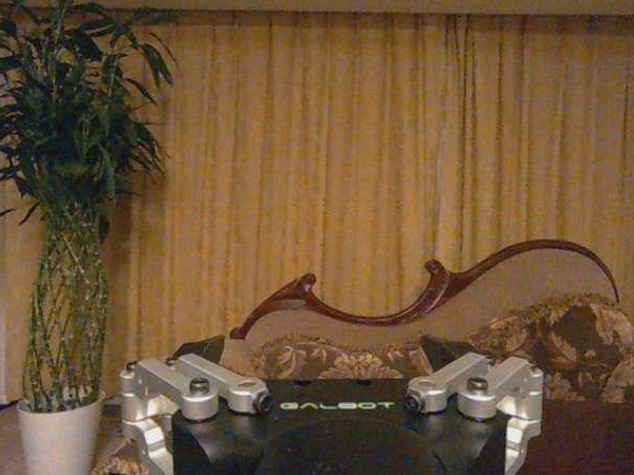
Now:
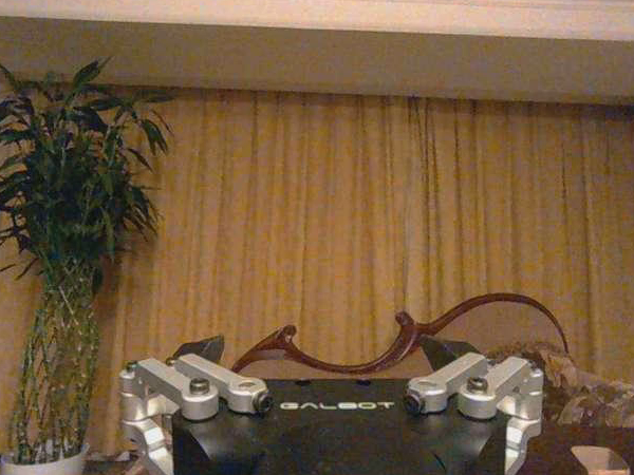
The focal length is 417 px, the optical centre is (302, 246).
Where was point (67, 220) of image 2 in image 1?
[65, 160]
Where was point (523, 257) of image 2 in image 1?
[570, 199]
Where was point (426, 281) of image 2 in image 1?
[459, 226]
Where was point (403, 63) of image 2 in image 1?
out of view
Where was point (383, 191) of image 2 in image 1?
[413, 126]
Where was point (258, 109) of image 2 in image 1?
[273, 32]
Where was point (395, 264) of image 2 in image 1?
[425, 207]
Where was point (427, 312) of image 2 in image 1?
[460, 260]
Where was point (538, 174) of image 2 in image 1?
[595, 104]
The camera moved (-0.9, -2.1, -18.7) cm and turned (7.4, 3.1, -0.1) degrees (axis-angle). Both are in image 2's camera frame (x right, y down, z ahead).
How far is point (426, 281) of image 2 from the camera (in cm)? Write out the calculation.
In image 1: (459, 226)
Lens distortion: small
With the camera's turn undone = (459, 226) rotated by (-7.4, -3.1, 0.1) degrees = (434, 280)
Shift in x = 434 - 426 = 8 px, too small to triangulate
Estimated depth ≈ 256.7 cm
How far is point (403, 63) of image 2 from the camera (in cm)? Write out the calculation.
In image 1: out of view, so can't triangulate
Estimated depth ≈ 222.4 cm
